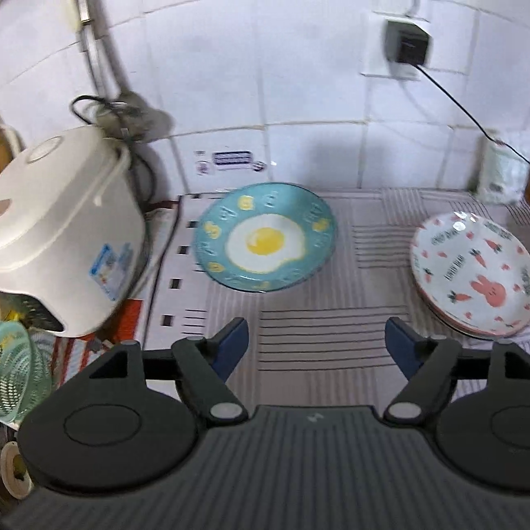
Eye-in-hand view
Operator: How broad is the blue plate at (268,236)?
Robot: 19.7 cm
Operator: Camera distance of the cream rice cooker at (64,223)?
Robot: 24.2 cm
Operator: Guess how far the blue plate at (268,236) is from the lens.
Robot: 44.0 cm
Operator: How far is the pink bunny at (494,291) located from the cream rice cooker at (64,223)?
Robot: 53.1 cm
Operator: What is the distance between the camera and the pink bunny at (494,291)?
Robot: 36.6 cm
